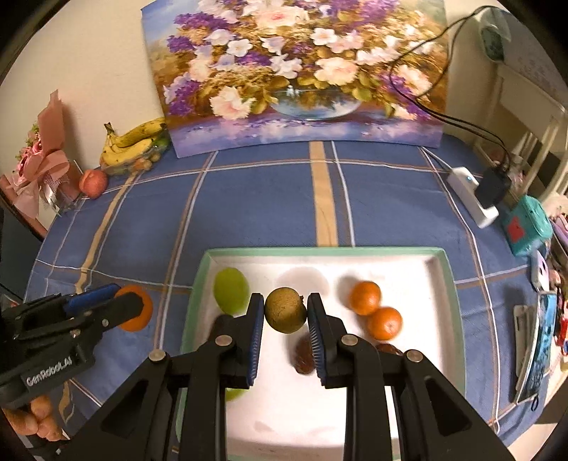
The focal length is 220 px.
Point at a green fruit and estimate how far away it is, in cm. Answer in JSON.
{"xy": [231, 289], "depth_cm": 21.1}
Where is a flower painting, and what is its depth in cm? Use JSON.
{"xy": [302, 71], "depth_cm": 28.8}
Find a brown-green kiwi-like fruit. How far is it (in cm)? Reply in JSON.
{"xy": [285, 309], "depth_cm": 11.7}
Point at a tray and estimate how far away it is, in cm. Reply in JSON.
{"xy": [320, 253], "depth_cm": 23.6}
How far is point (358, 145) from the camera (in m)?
0.370
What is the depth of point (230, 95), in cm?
32.6
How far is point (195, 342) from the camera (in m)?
0.205
